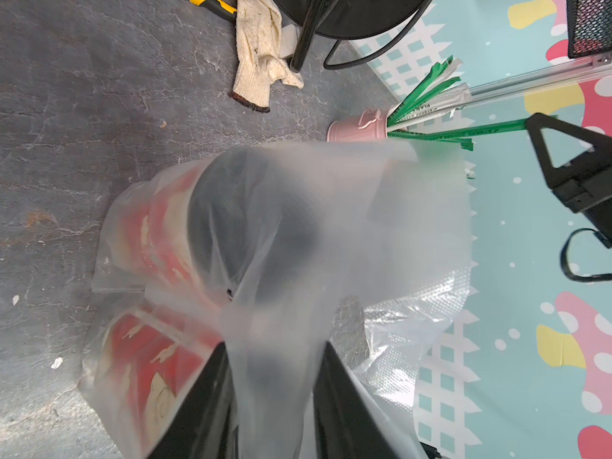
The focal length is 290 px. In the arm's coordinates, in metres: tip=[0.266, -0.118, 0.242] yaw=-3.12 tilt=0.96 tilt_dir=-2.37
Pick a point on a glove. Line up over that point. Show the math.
Glove: pixel (261, 69)
Where the gripper would land: (81, 281)
Error right in the image: about 0.195 m
Error up in the image: about 0.254 m
Image right, in the arm's axes = (cos(yaw), sin(yaw)) = (cos(-3.12), sin(-3.12)) = (-1.000, -0.022)
Image up, in the arm's axes = (-sin(yaw), cos(yaw)) = (0.022, -1.000)
Move = error right * image right + error up * image up = 0.195 * (-1.000, -0.022) + 0.254 * (0.022, -1.000) = (-0.189, -0.258) m
Goal = tip + move = (0.266, -0.118) + (-0.189, -0.258) = (0.077, -0.376) m
Distance to move = sqrt((-0.189)^2 + (-0.258)^2) = 0.320 m
Lined up before the move (within 0.02 m)? 0.320 >= 0.02, so no
